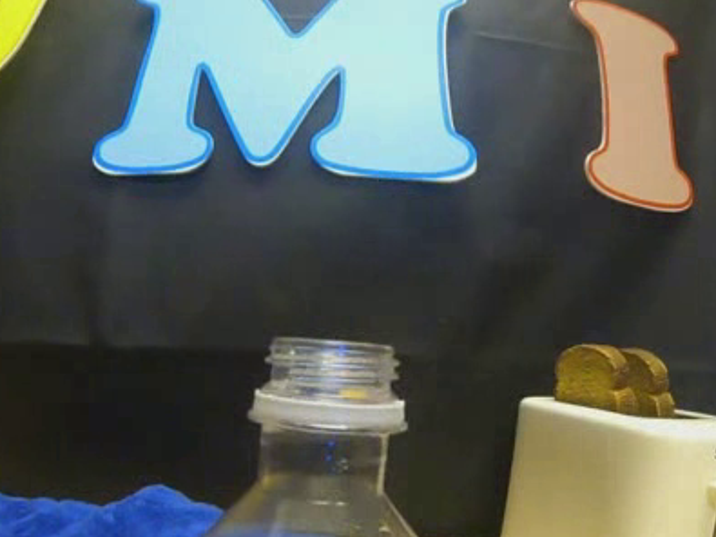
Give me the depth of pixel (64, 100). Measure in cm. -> I'd estimate 53.0 centimeters.
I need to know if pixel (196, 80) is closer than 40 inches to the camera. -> yes
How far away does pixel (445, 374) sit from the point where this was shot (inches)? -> Close to 20.1 inches.
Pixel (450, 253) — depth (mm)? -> I'd estimate 527 millimeters.
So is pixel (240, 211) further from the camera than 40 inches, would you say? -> no
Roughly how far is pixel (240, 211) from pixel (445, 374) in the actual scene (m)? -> Looks like 0.248 meters.
